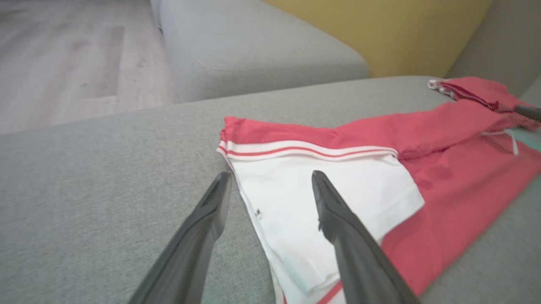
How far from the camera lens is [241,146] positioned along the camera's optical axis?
7.26 inches

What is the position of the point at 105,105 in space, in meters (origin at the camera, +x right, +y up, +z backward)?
(-0.700, 0.236, -0.852)

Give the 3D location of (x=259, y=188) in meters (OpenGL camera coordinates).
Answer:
(-0.008, -0.022, -0.164)

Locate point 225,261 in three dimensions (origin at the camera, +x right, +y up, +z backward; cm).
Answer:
(-2.9, -6.6, -13.4)

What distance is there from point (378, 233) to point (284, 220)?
64 millimetres

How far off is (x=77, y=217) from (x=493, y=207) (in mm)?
355

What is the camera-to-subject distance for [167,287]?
5.3 centimetres

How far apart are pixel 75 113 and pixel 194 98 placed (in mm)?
671

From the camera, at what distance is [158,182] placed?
6.81 inches

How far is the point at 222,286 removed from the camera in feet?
0.409

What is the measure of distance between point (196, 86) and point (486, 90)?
58.5cm

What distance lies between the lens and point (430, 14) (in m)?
0.529

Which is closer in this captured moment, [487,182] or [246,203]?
[246,203]

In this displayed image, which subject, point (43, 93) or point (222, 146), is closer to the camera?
point (222, 146)

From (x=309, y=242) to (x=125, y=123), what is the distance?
24.5 centimetres

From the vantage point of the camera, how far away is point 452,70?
0.730 meters

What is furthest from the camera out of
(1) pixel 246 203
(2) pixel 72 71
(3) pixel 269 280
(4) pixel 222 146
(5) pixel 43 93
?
(2) pixel 72 71

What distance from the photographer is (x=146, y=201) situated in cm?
15.9

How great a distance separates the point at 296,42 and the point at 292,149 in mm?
519

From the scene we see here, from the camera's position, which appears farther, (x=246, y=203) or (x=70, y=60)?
(x=70, y=60)

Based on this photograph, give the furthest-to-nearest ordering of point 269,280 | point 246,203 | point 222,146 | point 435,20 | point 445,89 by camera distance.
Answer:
point 435,20 → point 445,89 → point 222,146 → point 246,203 → point 269,280

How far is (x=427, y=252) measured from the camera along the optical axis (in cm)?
14.2

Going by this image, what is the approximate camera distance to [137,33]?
5.005 feet
